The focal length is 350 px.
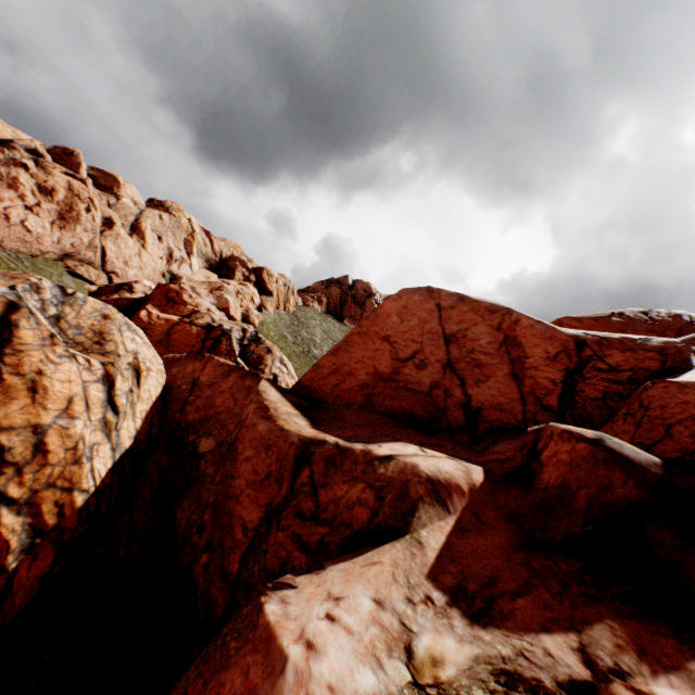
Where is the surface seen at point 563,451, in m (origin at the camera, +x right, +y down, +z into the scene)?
(6.57, 3.16, 10.59)

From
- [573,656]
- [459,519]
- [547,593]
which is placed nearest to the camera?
[573,656]

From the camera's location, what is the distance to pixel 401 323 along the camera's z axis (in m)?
23.2

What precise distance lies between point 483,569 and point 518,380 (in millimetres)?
12860

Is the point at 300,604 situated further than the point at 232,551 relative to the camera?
No

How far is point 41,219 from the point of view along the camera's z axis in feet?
67.9

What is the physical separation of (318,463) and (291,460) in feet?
3.13

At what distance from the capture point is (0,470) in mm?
9250

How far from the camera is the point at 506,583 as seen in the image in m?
7.69

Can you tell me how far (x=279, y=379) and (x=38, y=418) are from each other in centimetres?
1384

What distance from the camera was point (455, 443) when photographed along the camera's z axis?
14719 millimetres

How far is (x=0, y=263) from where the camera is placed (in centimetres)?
1822

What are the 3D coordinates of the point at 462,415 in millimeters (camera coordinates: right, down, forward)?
(6439, 3815, 19531)

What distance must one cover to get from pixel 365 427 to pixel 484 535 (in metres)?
6.49

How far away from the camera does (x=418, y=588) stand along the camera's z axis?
712cm

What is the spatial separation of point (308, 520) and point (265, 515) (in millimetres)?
1763

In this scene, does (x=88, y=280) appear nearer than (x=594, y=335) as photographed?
No

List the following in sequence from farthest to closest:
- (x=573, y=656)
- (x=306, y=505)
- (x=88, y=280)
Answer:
(x=88, y=280), (x=306, y=505), (x=573, y=656)

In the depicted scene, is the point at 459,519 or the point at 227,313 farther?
the point at 227,313

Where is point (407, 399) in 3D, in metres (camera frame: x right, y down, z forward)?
(3.50, 3.00, 20.19)

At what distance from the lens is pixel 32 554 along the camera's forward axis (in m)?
9.14

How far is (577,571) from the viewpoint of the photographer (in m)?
7.90

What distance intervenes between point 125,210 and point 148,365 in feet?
65.3
